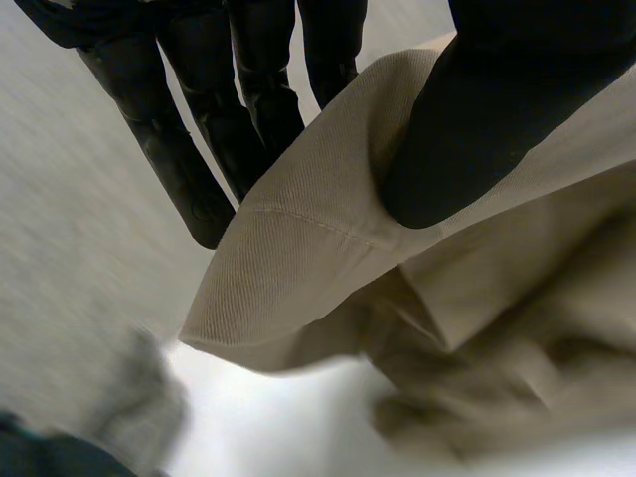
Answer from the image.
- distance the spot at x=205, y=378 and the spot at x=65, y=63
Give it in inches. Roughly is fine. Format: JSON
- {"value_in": 16}
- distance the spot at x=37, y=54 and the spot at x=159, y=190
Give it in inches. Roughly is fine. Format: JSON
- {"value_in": 8}
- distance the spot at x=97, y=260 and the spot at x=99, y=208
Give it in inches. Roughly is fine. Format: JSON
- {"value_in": 3}
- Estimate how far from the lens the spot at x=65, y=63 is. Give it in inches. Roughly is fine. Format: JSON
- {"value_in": 18}
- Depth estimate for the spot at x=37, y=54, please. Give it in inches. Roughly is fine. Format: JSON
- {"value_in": 18}
